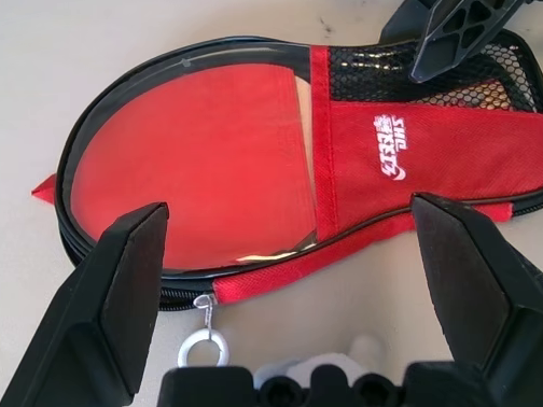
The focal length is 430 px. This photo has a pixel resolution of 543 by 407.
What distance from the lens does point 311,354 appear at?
20.1 cm

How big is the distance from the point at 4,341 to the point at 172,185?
12.4 cm

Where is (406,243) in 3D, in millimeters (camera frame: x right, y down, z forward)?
(69, 20, 219)

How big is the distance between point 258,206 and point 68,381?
161mm

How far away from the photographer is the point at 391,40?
0.898ft

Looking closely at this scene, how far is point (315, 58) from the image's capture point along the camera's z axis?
0.271m

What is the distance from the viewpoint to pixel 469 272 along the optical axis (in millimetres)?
91

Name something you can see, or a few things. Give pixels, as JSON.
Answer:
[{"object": "mesh pocket", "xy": [373, 75]}, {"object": "metal ring", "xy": [204, 345]}]

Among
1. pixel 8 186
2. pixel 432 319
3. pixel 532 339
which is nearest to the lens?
pixel 532 339

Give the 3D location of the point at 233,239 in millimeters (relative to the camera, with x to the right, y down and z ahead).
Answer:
(-20, 18, 219)

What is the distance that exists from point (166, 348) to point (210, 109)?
0.144 m

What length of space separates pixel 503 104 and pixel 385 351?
14.5cm

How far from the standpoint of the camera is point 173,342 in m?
0.214

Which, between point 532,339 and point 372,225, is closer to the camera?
point 532,339

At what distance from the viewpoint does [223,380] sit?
2.51 inches

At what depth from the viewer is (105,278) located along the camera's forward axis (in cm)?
8.5

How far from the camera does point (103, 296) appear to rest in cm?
8.1

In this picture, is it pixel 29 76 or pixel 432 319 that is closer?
pixel 432 319
